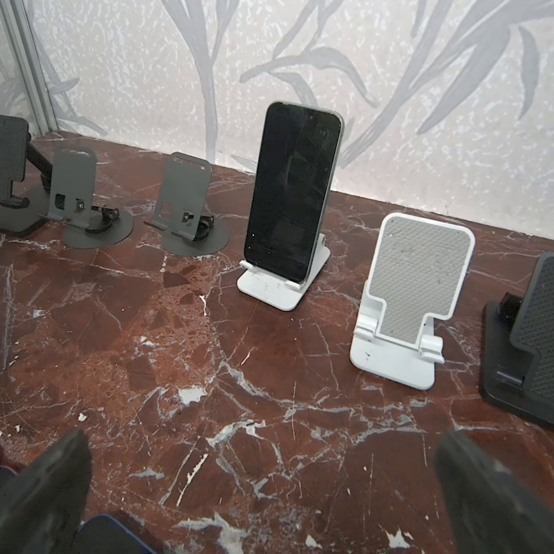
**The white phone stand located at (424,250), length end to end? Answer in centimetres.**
12.2 cm.

